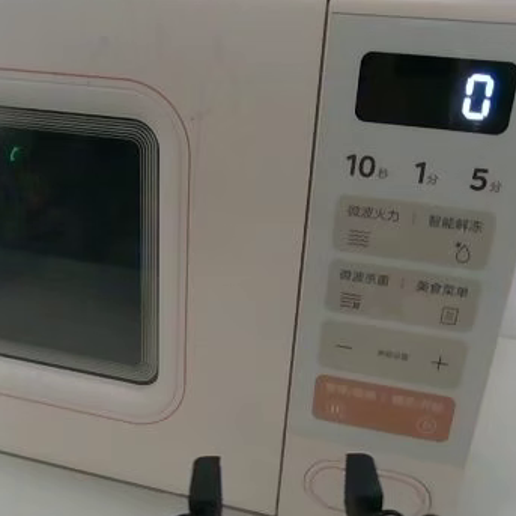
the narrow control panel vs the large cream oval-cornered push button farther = the large cream oval-cornered push button
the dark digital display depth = 21 cm
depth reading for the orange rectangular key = 25 cm
